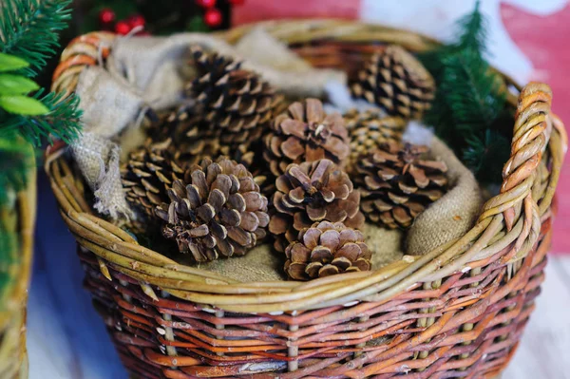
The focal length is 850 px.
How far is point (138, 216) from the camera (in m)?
0.58
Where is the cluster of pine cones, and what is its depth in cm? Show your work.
Location: (284, 166)
Endpoints: (124, 180), (441, 163)
Apparent size = sqrt((441 - 124)^2 + (180 - 163)^2) = 317 px
True size: about 21.8 cm
Depth = focal length * true size / apparent size = 850 * 21.8 / 317 = 58.5 cm
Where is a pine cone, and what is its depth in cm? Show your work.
Location: (215, 211)
Endpoints: (162, 230), (261, 195)
Apparent size = sqrt((261 - 162)^2 + (230 - 195)^2) = 105 px
True size: about 6.6 cm
Depth = focal length * true size / apparent size = 850 * 6.6 / 105 = 53.4 cm
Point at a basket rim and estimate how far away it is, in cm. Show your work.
Location: (387, 282)
Endpoints: (86, 248), (554, 187)
Apparent size = sqrt((554 - 86)^2 + (248 - 187)^2) = 472 px
True size: about 28.4 cm
Depth = focal length * true size / apparent size = 850 * 28.4 / 472 = 51.1 cm
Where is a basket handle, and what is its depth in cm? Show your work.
Location: (527, 152)
Endpoints: (508, 230), (546, 85)
Apparent size = sqrt((546 - 508)^2 + (230 - 85)^2) = 150 px
True size: about 9.2 cm
Depth = focal length * true size / apparent size = 850 * 9.2 / 150 = 52.1 cm
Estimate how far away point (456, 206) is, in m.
0.57
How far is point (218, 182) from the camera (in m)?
0.53
